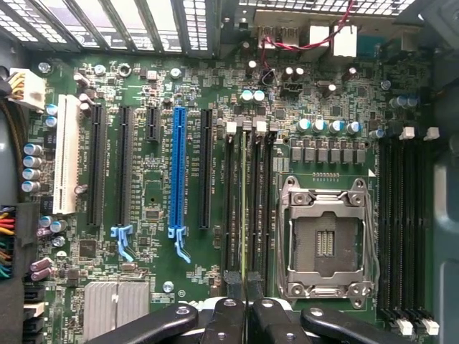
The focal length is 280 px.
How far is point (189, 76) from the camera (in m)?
0.223
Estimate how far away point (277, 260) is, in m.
0.220
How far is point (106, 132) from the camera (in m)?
0.218
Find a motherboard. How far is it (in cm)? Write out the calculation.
Pixel: (196, 180)
Edges: (30, 200), (430, 188)
Size in the image = √((430 − 30)² + (200 − 188)²) = 400 px
True size ≈ 31.7 cm
Distance from the camera = focal length × true size ÷ size in the image = 280 × 31.7 ÷ 400 = 22.2 cm
